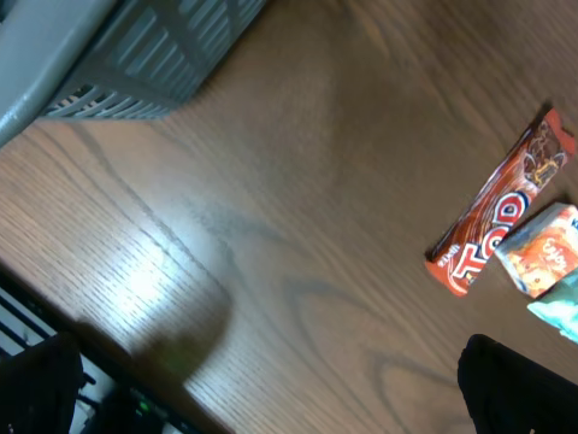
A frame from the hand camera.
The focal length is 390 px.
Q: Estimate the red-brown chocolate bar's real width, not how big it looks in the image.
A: about 40 mm
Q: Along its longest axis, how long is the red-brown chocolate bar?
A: about 170 mm
